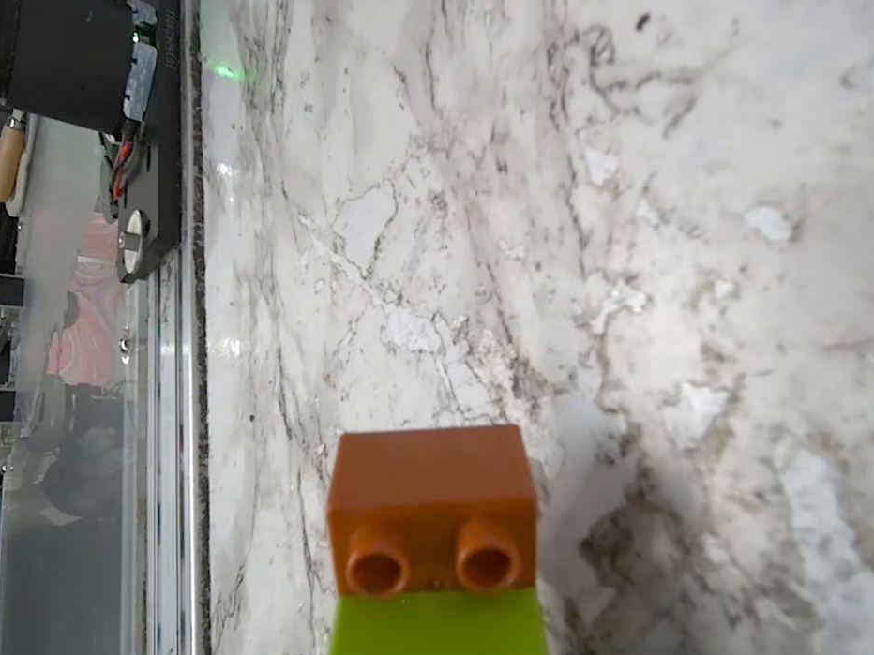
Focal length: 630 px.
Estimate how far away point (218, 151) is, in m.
0.275
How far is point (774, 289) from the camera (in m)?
0.092
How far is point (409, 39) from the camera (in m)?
0.170
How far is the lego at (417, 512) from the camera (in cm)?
9.0
